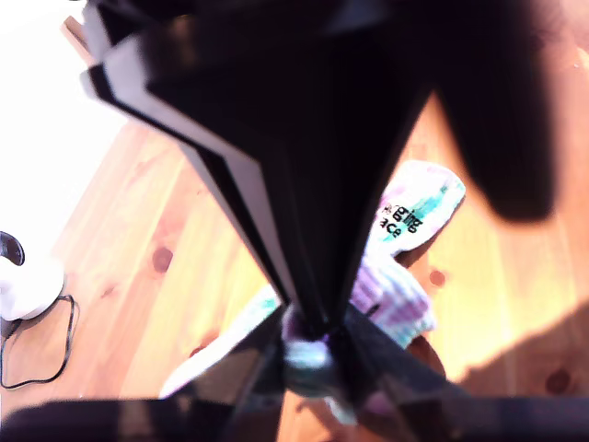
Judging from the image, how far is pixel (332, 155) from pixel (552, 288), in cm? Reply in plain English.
The straight-line distance between pixel (332, 155) and pixel (552, 288) is 26.3 cm.

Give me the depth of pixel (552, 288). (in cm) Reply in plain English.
Pixel (552, 288) lies at roughly 28.5 cm from the camera.

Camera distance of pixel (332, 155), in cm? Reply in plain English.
The depth of pixel (332, 155) is 8.7 cm.

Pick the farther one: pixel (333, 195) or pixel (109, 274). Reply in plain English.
Depth comparison of pixel (333, 195) and pixel (109, 274): the farther is pixel (109, 274).

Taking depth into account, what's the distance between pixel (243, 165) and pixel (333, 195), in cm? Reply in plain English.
The segment joining pixel (243, 165) and pixel (333, 195) has a length of 2.7 cm.

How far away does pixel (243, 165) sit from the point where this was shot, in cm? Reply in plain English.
From where the picture was taken, pixel (243, 165) is about 7.1 cm away.

